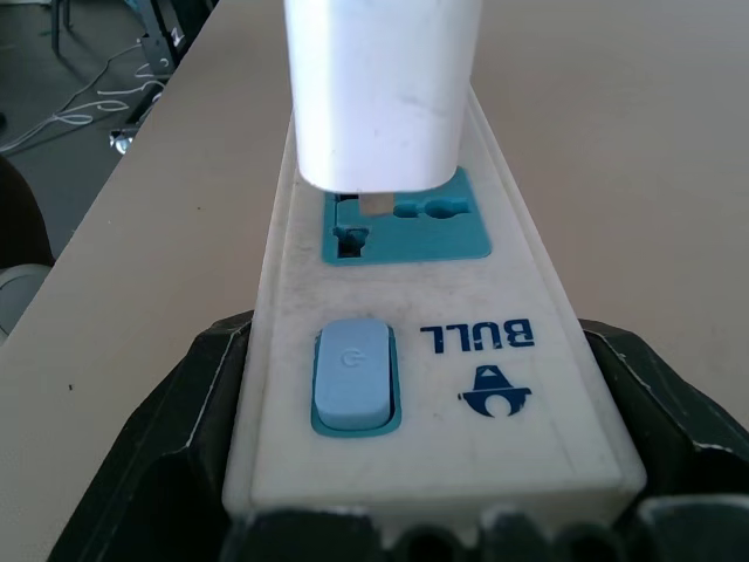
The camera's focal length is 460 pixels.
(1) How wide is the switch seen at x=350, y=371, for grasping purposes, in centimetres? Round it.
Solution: 1 cm
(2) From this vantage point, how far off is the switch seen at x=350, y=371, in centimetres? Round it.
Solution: 7 cm
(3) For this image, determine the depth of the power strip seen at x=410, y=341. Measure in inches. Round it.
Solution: 3 in
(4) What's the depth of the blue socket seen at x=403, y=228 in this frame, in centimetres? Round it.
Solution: 9 cm
